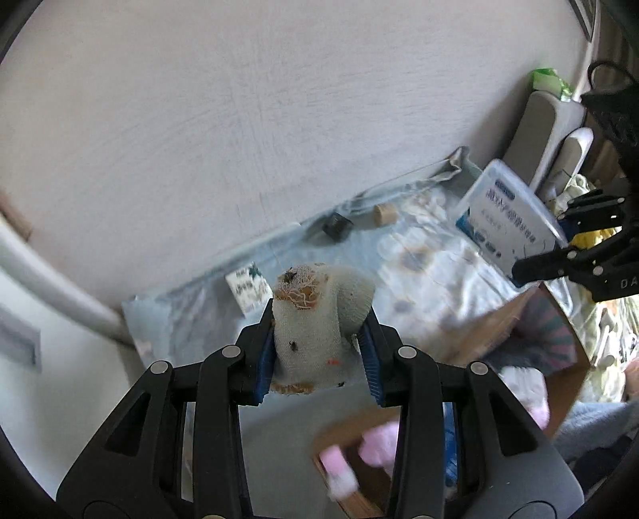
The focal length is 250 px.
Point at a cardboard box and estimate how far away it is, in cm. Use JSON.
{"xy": [499, 331], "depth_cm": 19.8}
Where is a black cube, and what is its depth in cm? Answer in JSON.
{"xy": [338, 226], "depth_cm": 38.8}
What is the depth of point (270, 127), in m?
0.24
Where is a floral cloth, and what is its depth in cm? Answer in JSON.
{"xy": [419, 280], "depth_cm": 35.2}
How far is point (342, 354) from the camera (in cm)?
9.4
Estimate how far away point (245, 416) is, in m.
0.25
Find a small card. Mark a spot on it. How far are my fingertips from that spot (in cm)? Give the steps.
Where the fingertips would meet: at (318, 313), depth ≈ 13.1 cm
Small card: at (248, 288), depth ≈ 32.8 cm
Ahead = object depth - fingertip depth = 32.8 - 13.1 = 19.7 cm
Right of the fingertips ≈ -9.7 cm
Down from the fingertips ≈ 1.8 cm
Distance = sqrt(ahead^2 + right^2 + down^2) = sqrt(19.7^2 + (-9.7)^2 + 1.8^2) = 22.0 cm
